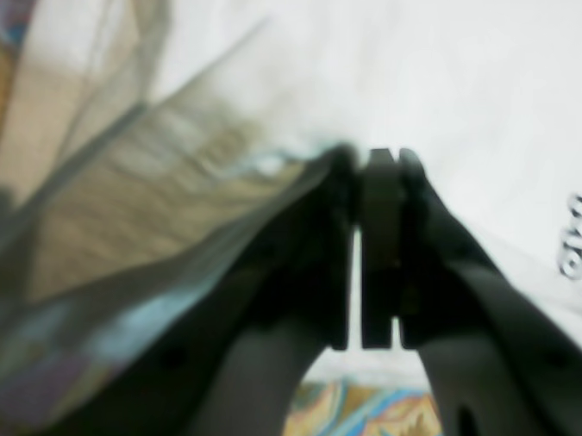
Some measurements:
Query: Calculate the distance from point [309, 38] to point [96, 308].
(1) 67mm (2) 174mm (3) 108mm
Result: (3) 108mm
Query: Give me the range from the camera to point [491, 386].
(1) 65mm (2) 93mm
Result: (1) 65mm
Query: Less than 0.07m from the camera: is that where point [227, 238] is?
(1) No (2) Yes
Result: (1) No
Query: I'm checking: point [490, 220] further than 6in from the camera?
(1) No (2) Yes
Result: (2) Yes
